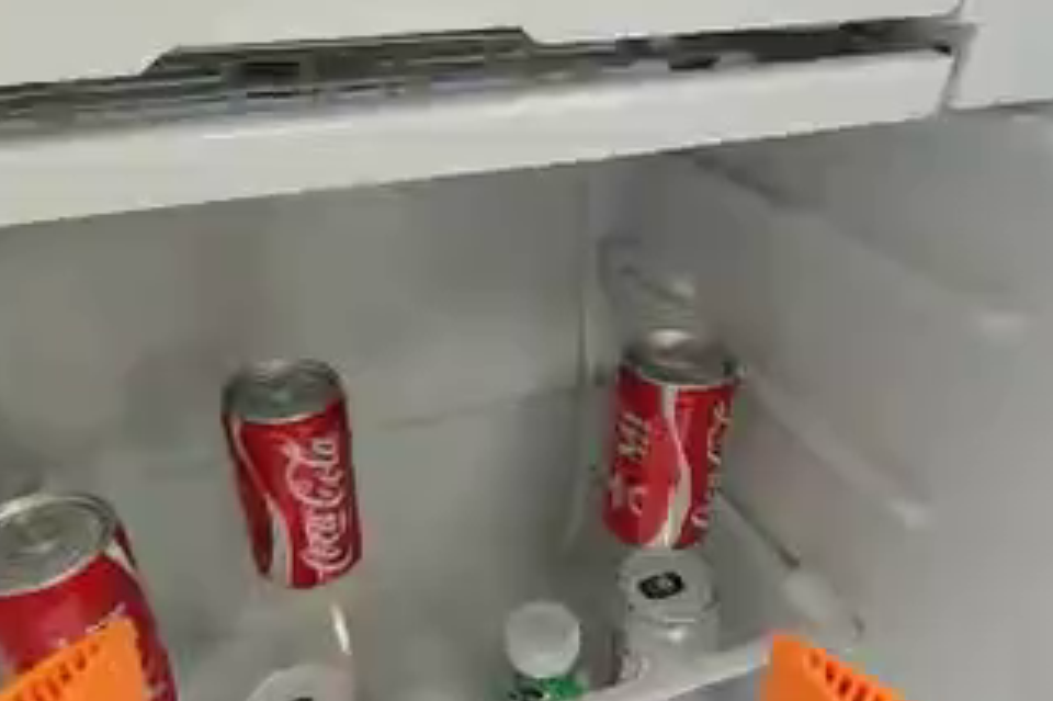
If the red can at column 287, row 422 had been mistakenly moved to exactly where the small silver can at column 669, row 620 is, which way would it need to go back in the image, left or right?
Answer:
left
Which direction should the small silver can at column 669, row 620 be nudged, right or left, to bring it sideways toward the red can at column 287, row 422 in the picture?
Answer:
left
